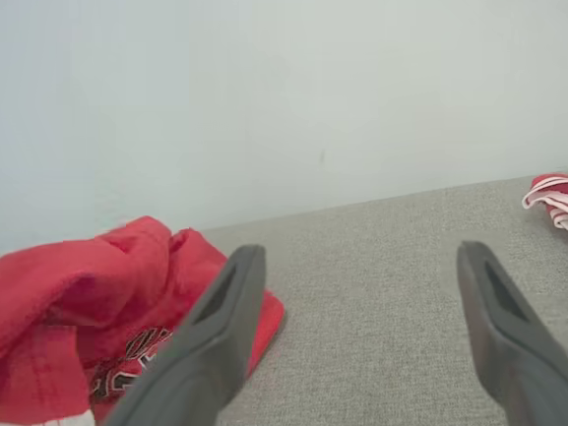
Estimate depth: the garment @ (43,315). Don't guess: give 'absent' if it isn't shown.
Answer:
227 mm
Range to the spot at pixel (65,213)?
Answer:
702 mm
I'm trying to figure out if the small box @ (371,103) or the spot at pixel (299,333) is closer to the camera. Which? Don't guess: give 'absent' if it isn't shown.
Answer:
absent
